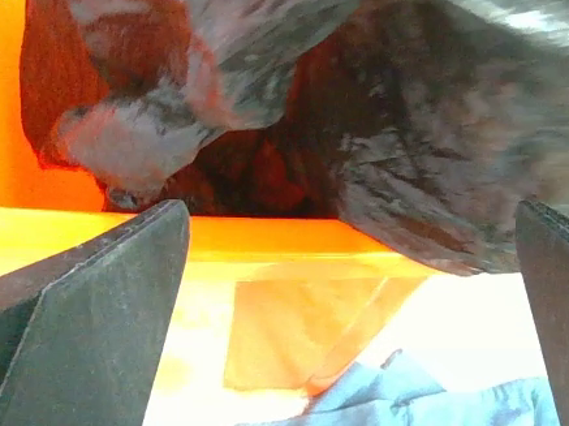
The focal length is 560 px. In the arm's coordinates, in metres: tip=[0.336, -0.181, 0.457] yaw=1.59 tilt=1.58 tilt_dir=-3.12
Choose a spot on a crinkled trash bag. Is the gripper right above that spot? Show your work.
Crinkled trash bag: pixel (548, 25)
Going straight down, the gripper lands at: (310, 317)
Offset right in the image: about 0.033 m
Offset up in the image: about 0.019 m
Image right, in the arm's axes = (cos(yaw), sin(yaw)) = (cos(1.59), sin(1.59)) = (-0.019, 1.000)
Image up, in the arm's axes = (-sin(yaw), cos(yaw)) = (-1.000, -0.019)
Move = offset right * image right + offset up * image up = 0.033 * (-0.019, 1.000) + 0.019 * (-1.000, -0.019) = (-0.020, 0.033) m
Target = tip + move = (0.336, -0.181) + (-0.020, 0.033) = (0.316, -0.148) m
Length of the move = sqrt((-0.020)^2 + 0.033^2) = 0.039 m
Lined up (within 0.02 m)? 0.039 >= 0.02, so no
